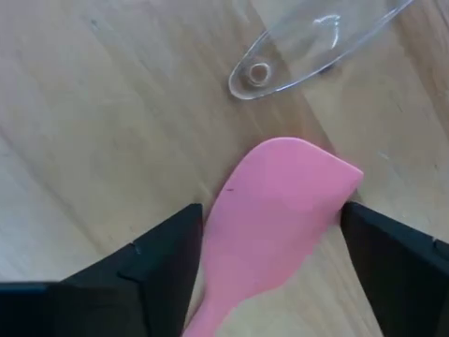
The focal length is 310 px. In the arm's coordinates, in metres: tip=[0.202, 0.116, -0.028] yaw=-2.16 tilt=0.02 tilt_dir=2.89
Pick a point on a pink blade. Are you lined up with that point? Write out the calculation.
Pink blade: pixel (327, 188)
Where the gripper would land: (280, 218)
Error right in the picture ≈ 0.011 m
Error up in the picture ≈ 0.020 m
Picture right, in the arm's axes = (cos(yaw), sin(yaw)) = (cos(-2.16), sin(-2.16)) = (-0.556, -0.831)
Picture up, in the arm's axes = (-sin(yaw), cos(yaw)) = (0.831, -0.556)
Move = error right × picture right + error up × picture up = 0.011 × (-0.556, -0.831) + 0.020 × (0.831, -0.556) = (0.011, -0.020) m
Target = tip + move = (0.202, 0.116) + (0.011, -0.020) = (0.213, 0.096) m
Distance to move = √(0.011² + (-0.020)²) = 0.023 m
Lined up (within 0.02 m)? 0.023 ≥ 0.02, so no
